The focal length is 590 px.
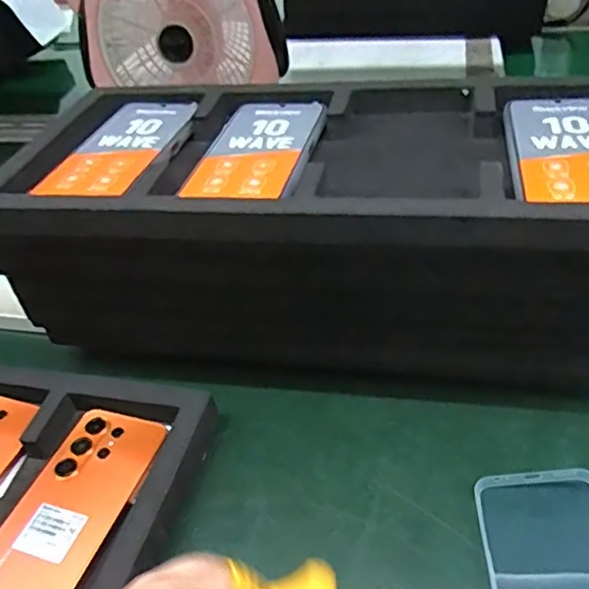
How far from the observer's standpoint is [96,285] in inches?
18.44

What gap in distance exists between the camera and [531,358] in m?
0.44

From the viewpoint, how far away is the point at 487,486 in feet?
1.31

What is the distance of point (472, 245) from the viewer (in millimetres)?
363

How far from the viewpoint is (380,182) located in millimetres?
430

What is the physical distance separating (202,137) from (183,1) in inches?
14.74

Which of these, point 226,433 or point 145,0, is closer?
point 226,433

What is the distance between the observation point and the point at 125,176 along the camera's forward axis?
1.500ft

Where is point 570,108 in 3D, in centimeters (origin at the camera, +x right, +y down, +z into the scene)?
(21.2, -14.1, 46.7)

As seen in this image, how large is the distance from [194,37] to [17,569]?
615mm

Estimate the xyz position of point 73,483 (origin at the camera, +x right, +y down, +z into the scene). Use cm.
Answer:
(-16.4, 14.1, 43.0)

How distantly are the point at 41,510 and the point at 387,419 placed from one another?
265 mm

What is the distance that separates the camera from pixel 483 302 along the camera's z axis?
405mm

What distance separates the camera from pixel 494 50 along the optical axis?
107.4cm

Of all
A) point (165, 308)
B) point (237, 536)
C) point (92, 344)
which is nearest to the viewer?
point (237, 536)

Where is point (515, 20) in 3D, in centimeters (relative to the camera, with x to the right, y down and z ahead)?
(40.4, -49.7, 113.2)

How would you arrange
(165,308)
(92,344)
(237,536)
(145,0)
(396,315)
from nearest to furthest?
(237,536) → (396,315) → (165,308) → (92,344) → (145,0)

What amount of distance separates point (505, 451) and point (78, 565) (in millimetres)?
309

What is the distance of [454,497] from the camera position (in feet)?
1.31

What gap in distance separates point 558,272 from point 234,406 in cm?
27.2

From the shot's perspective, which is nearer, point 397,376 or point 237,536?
point 237,536

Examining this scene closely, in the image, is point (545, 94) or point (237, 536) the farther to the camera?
point (545, 94)

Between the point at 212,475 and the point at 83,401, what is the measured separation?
129mm
